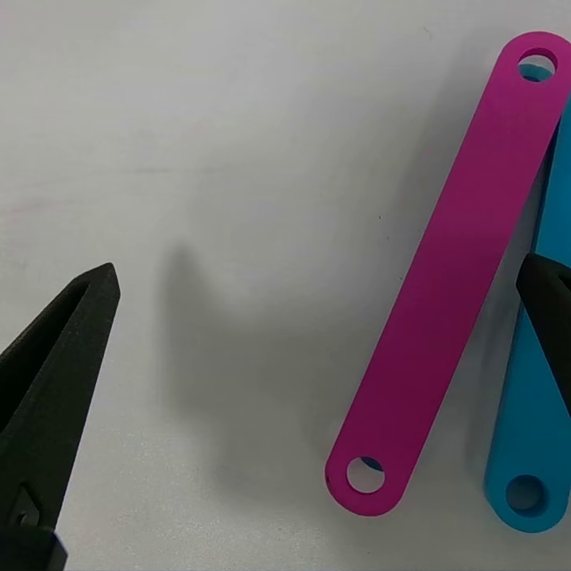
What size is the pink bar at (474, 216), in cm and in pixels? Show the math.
True size ≈ 13.0 cm
Endpoints: (351, 511), (551, 34)
Size in the image = √((551 - 351)² + (511 - 34)²) = 517 px
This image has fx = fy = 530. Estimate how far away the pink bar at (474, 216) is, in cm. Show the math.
Distance from the camera = focal length · true size / size in the image = 530 · 13.0 / 517 = 13.3 cm
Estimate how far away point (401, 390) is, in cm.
12.9
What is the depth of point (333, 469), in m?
0.129
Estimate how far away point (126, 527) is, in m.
0.151
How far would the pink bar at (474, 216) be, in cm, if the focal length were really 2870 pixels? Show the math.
Distance from the camera = focal length · true size / size in the image = 2870 · 13.0 / 517 = 72.2 cm
